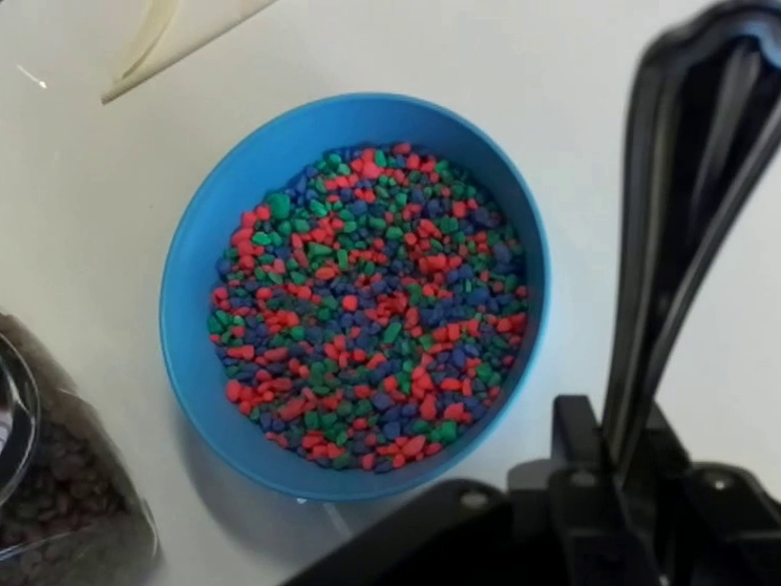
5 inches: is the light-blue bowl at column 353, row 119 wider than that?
Yes.
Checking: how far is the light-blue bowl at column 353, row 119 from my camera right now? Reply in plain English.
The camera sees the light-blue bowl at column 353, row 119 at a depth of 13 inches.
